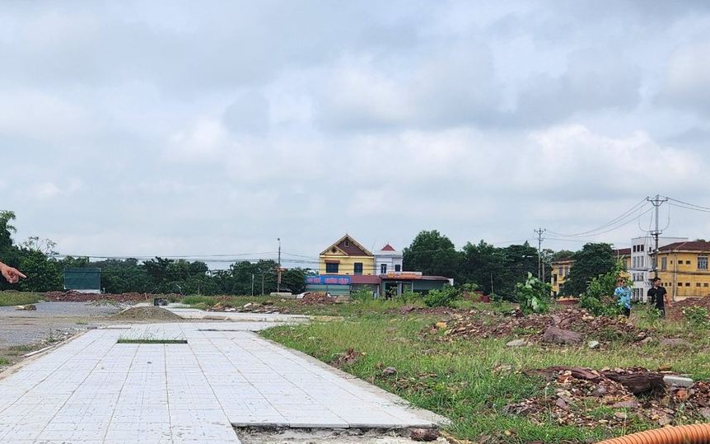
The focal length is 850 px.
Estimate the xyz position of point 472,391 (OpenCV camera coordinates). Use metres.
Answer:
(0.98, 1.45, 7.28)

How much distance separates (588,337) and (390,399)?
6623 mm

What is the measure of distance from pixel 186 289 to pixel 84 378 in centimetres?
5596

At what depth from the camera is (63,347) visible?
13.4 meters

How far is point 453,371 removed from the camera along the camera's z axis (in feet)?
28.6

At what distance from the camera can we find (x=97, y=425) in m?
5.72

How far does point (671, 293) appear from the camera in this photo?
6854cm

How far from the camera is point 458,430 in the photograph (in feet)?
19.3

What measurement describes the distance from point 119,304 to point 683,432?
41523 millimetres

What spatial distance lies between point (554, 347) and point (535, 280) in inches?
440

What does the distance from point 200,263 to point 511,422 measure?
212 feet

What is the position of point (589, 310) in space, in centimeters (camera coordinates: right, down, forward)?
(457, 181, 1753)

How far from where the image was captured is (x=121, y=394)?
748cm

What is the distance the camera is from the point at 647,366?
925cm

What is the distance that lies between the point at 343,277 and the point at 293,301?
34161mm

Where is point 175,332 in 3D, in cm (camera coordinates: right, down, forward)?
(-405, 247, 1852)

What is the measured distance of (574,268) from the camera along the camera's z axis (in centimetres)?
8330

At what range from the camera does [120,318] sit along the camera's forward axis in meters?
27.9
